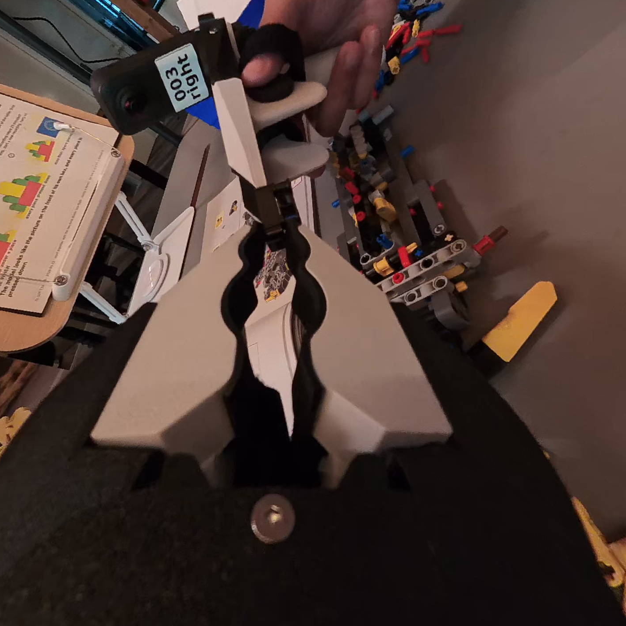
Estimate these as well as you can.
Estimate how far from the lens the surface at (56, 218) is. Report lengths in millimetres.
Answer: 380 mm
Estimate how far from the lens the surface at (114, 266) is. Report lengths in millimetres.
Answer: 2662 mm
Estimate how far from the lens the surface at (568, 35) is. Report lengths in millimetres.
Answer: 201 mm
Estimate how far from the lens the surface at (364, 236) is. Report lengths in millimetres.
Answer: 206 mm
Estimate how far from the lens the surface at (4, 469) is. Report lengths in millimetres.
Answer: 58 mm
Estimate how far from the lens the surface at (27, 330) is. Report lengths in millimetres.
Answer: 340 mm
